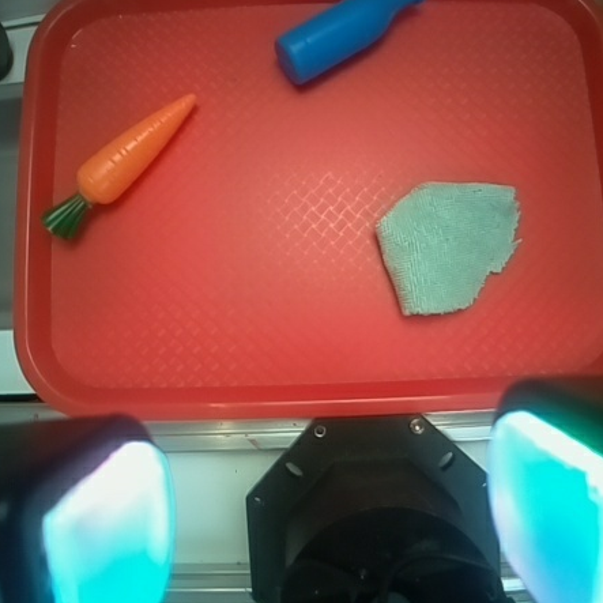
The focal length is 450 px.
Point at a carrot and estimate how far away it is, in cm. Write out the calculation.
Position in the image: (131, 159)
Edge pixels: (50, 232), (186, 95)
Size in pixels = √((186 − 50)² + (232 − 95)²) = 193 px
Real size ≈ 12.3 cm
Depth = focal length × real size ÷ size in pixels = 450 × 12.3 ÷ 193 = 28.7 cm
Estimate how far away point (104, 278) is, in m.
0.286
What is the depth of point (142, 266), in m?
0.287
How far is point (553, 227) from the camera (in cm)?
29.8
